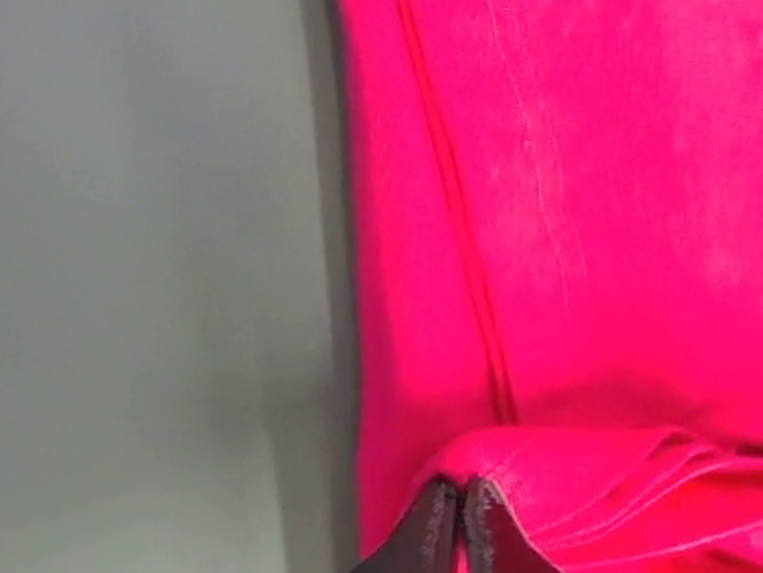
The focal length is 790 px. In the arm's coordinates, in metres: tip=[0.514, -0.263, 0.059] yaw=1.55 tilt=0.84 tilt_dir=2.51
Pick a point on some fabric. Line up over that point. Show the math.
Fabric: pixel (675, 156)
Spot straight below the gripper: (401, 468)
Gap right in the picture ≈ 0.073 m
Gap up in the picture ≈ 0.067 m
Picture right, in the arm's axes = (cos(yaw), sin(yaw)) = (cos(1.55), sin(1.55)) = (0.021, 1.000)
Picture up, in the arm's axes = (-sin(yaw), cos(yaw)) = (-1.000, 0.021)
Move = gap right × picture right + gap up × picture up = 0.073 × (0.021, 1.000) + 0.067 × (-1.000, 0.021) = (-0.065, 0.074) m
Goal = tip + move = (0.514, -0.263) + (-0.065, 0.074) = (0.449, -0.189) m
Length of the move = √((-0.065)² + 0.074²) = 0.098 m
Already lined up (within 0.02 m)? 0.098 ≥ 0.02, so no
